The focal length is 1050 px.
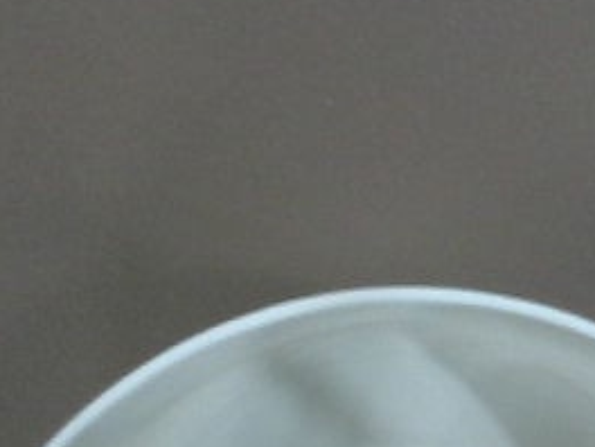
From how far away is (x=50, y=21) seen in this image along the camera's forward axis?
17.3cm

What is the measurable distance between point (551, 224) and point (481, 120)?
21 mm

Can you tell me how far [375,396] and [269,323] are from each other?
0.042 metres

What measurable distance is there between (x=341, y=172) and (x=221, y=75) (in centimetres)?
2.5

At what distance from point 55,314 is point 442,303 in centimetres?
7.3

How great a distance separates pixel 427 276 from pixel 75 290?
58 mm

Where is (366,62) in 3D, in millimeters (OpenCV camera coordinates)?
(11, -27, 172)

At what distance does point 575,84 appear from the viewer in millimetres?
171

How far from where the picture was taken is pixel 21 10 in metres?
0.173

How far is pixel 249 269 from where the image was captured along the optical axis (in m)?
0.175

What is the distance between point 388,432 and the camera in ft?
0.561

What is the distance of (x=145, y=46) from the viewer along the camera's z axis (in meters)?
0.173

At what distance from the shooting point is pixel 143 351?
177 millimetres

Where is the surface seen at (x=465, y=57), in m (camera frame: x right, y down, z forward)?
(0.028, -0.027, 0.171)

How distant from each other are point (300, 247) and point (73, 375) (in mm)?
43

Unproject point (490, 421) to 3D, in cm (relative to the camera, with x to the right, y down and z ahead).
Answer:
(3.1, 3.2, 17.0)

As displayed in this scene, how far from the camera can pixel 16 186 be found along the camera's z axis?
17.6 centimetres

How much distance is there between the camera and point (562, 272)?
173 mm
